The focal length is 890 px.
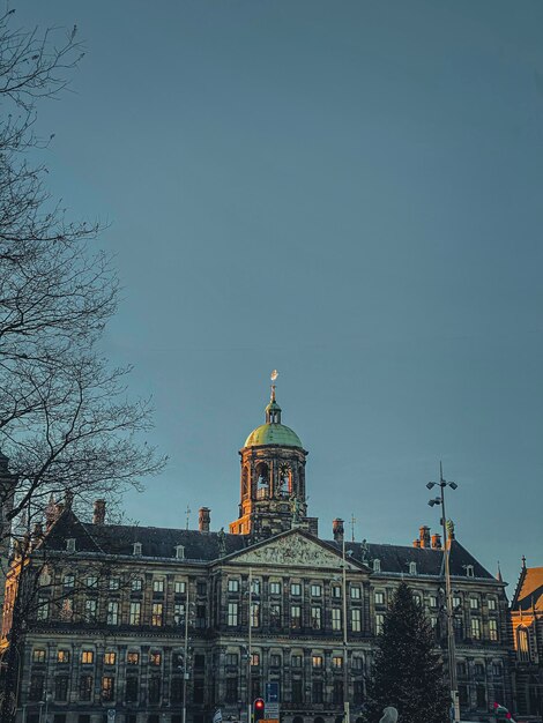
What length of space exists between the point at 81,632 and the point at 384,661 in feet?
111

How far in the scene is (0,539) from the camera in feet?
52.9

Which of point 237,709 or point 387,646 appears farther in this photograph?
point 237,709

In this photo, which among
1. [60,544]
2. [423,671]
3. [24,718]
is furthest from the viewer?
[24,718]

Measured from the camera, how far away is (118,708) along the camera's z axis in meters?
77.8

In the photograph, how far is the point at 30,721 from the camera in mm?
74312

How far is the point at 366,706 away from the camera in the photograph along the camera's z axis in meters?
55.2

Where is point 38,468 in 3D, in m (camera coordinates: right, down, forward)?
(-4.50, 2.07, 17.23)

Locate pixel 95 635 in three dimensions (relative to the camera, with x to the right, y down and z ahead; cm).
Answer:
(-1577, 2456, 7981)

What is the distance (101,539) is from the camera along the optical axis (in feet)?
70.5

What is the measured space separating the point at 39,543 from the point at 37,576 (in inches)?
40.0

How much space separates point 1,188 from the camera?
12.9 m

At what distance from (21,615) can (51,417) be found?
5.85m

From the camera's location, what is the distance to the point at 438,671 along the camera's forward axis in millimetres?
54281

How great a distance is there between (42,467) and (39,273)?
4759 mm

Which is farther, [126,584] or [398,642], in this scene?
[398,642]

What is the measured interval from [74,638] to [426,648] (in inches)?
1441

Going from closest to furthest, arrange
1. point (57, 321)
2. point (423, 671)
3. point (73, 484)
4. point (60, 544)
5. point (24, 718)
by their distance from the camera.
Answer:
1. point (57, 321)
2. point (73, 484)
3. point (60, 544)
4. point (423, 671)
5. point (24, 718)

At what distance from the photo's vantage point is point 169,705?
7969 centimetres

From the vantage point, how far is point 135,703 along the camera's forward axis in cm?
7869

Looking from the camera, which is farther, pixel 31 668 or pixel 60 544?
pixel 31 668

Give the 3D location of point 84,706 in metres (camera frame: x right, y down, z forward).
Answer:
(-16.06, 29.68, 76.75)

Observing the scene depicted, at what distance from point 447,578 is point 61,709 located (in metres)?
52.3
